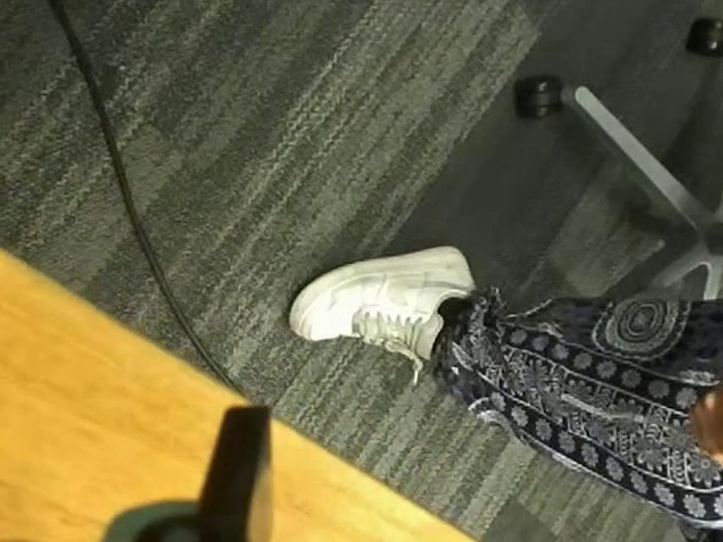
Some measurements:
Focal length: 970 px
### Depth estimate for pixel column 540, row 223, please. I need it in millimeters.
Looks like 1535 millimeters.

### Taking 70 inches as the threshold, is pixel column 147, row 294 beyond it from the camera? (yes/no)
no

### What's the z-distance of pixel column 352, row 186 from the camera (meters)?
1.335 meters from the camera.

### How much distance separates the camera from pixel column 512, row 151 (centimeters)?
I'd estimate 147.8 centimeters.

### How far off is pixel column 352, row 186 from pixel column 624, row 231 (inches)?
Around 21.6 inches, point to point.

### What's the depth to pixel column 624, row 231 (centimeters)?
It's 164.1 centimeters away.

